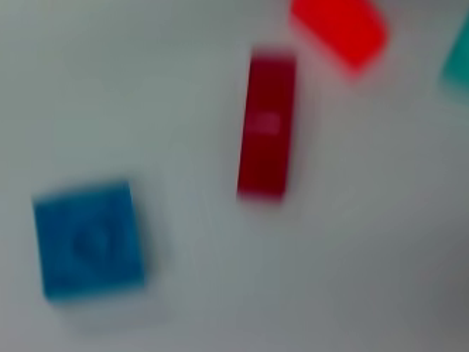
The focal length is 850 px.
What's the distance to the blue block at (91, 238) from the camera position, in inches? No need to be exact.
10 in.

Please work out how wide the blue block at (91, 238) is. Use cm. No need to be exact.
3 cm.

